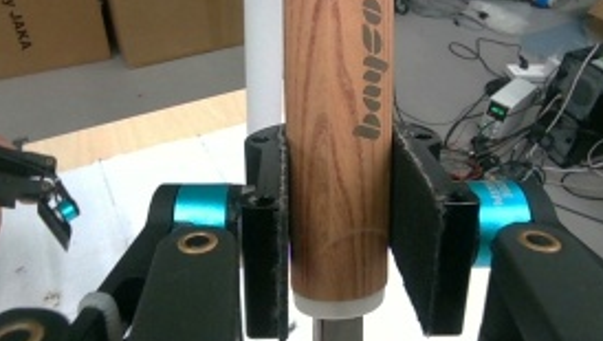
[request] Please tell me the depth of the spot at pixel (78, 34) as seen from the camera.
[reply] 181.5 centimeters.
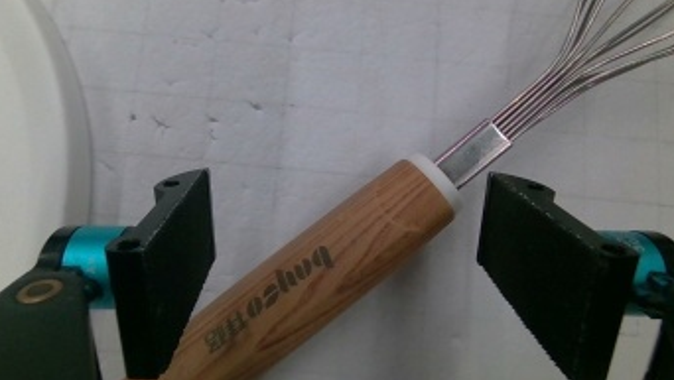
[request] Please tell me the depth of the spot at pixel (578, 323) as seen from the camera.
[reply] 7.2 centimeters.
